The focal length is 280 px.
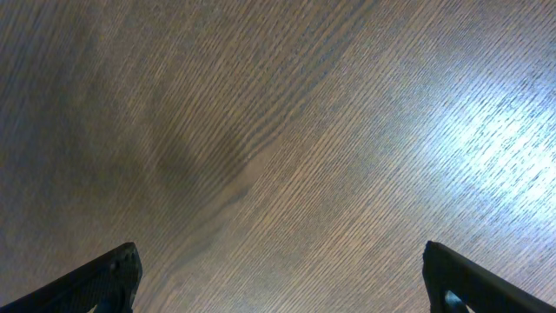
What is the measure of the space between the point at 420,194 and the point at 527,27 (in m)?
0.119

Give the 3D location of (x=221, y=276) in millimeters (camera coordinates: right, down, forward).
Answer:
(-43, 96, 223)

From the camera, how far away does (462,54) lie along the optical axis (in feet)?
0.574

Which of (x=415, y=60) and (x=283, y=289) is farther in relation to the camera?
(x=283, y=289)

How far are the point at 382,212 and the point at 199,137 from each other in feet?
0.463

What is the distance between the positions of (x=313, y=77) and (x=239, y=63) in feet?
0.164

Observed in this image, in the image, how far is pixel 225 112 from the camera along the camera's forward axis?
7.68 inches

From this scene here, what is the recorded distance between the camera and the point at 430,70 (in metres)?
0.179

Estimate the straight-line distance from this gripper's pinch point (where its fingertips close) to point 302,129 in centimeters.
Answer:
11.3

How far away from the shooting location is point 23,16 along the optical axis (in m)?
0.194

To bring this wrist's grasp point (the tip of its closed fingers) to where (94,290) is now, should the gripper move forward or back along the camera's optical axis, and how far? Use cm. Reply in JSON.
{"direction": "back", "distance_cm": 1.9}

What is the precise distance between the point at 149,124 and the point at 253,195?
90 millimetres

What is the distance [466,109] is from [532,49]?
0.163 feet

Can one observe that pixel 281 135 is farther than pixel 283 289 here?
No

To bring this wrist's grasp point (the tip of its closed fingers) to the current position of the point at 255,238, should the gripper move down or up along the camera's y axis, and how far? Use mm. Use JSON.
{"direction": "down", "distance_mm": 28}

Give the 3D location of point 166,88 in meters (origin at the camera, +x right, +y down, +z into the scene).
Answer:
(-0.076, -0.047, 0.195)

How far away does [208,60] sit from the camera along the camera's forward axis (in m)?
0.189

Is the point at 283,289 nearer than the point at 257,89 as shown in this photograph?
No

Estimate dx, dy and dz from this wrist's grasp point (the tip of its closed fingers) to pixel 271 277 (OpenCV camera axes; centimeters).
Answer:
(-0.3, 6.0, 12.4)

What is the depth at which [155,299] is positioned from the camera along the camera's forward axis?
23.3cm

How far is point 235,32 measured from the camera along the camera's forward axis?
18.3 cm

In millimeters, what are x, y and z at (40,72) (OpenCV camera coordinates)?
(-169, -60, 201)

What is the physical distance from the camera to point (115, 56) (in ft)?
0.636

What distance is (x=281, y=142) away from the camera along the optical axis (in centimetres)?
19.6

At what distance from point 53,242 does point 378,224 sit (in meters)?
0.259
